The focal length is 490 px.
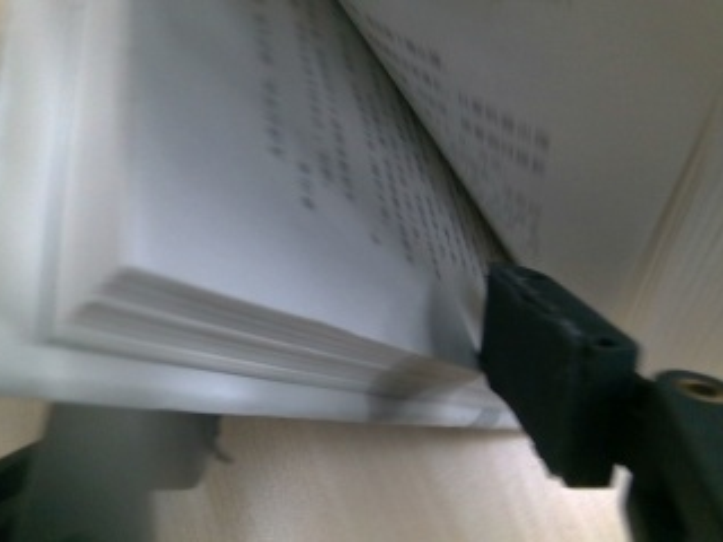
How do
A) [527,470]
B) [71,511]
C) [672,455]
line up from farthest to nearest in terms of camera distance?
[527,470]
[672,455]
[71,511]

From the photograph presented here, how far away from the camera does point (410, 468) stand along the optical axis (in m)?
0.159

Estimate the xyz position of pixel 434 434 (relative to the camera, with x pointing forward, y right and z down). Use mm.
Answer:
(171, 25, 56)

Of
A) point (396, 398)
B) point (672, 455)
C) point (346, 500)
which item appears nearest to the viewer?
point (672, 455)

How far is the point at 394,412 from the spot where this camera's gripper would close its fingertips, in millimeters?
27

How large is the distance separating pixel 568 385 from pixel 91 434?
0.063 m

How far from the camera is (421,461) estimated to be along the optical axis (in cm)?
16.3

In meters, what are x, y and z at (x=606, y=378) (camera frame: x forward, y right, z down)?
(0.071, 0.034, 0.015)

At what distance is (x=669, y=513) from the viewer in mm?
66

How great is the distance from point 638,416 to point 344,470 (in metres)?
0.094

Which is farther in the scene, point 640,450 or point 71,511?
point 640,450

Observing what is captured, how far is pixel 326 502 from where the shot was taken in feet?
0.454

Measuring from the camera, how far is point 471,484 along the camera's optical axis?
0.170 meters

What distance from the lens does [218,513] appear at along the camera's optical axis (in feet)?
0.396

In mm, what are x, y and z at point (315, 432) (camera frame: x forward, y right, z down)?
(145, -14, 48)

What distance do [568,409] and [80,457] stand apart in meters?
0.064

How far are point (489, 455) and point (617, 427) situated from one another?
0.115 m

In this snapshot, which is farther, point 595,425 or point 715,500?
point 595,425

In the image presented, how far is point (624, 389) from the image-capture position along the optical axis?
2.85 inches

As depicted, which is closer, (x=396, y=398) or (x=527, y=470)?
(x=396, y=398)

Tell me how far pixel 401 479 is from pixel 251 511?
5.0 centimetres

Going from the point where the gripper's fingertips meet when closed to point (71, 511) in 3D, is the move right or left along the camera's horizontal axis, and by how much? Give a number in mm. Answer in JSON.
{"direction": "left", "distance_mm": 25}

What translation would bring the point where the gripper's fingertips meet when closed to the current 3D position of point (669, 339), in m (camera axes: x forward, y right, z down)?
(0.004, 0.071, 0.009)

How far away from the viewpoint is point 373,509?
14.6cm

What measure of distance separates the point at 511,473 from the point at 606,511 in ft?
0.170

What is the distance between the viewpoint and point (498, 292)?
9.3cm

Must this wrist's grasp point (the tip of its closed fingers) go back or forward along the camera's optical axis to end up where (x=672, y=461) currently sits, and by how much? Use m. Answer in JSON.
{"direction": "back", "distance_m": 0.051}
